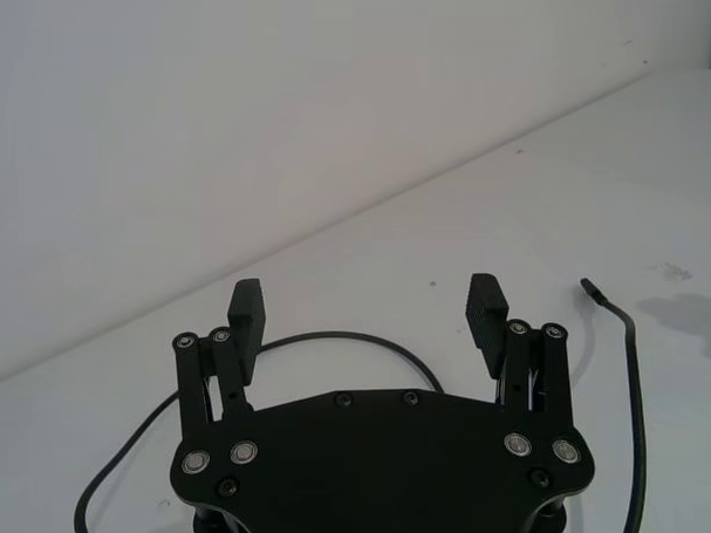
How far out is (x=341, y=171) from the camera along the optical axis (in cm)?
52.6

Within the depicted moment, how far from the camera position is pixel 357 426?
0.105m

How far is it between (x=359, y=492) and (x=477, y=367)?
0.793 ft

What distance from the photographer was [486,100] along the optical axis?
588 millimetres

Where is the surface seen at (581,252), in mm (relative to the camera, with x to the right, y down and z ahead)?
(195, -12, 398)

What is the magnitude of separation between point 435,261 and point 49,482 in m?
0.348

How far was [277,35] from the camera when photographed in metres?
0.423

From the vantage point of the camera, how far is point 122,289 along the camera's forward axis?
0.456m

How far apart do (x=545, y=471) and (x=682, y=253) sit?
0.352 metres

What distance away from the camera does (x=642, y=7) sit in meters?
0.661

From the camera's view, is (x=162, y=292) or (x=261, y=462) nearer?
(x=261, y=462)

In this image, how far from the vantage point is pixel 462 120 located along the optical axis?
58.3 cm

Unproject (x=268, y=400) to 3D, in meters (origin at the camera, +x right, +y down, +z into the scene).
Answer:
(-0.063, 0.098, 0.337)

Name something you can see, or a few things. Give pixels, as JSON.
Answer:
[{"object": "cable", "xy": [332, 334]}]

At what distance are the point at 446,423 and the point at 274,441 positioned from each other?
0.039 meters

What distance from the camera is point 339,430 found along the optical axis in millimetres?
104

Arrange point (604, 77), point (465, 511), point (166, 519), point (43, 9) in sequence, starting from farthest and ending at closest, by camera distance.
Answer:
point (604, 77)
point (43, 9)
point (166, 519)
point (465, 511)

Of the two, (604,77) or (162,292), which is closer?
(162,292)
